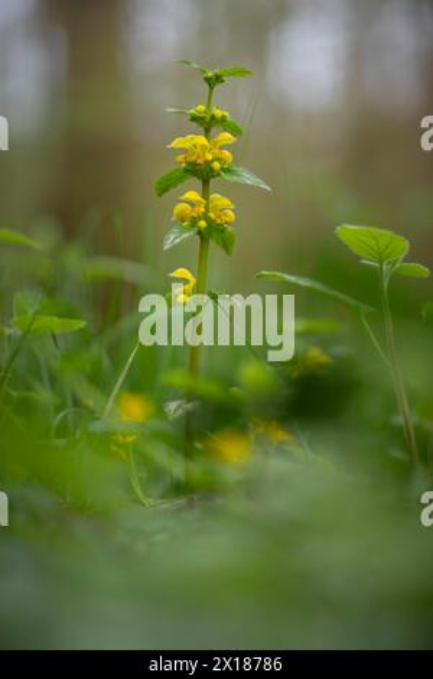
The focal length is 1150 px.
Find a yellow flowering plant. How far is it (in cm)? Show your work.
Pixel: (204, 202)
Endpoints: (186, 474), (215, 70)
Apparent size = √((215 - 186)² + (474 - 70)²) = 405 px
True size ≈ 25.4 cm
Depth = focal length · true size / apparent size = 1150 · 25.4 / 405 = 72.1 cm
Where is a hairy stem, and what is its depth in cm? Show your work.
Pixel: (199, 292)
Endpoints: (188, 486), (211, 87)
Apparent size = √((211 - 188)² + (486 - 87)²) = 400 px
True size ≈ 24.9 cm
Depth = focal length · true size / apparent size = 1150 · 24.9 / 400 = 71.6 cm
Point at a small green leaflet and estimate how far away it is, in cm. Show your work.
Pixel: (315, 288)
Endpoints: (259, 272), (371, 306)
Apparent size = √((371 - 259)² + (306 - 272)²) = 117 px
True size ≈ 7.0 cm
Depth = focal length · true size / apparent size = 1150 · 7.0 / 117 = 68.8 cm
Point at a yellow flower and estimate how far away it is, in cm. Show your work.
Pixel: (204, 149)
Endpoints: (169, 148), (234, 142)
Apparent size = √((234 - 169)² + (148 - 142)²) = 65 px
True size ≈ 4.1 cm
Depth = focal length · true size / apparent size = 1150 · 4.1 / 65 = 72.5 cm
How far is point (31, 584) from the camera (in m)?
0.508
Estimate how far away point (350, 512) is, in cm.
50.6
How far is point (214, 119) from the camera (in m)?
0.720
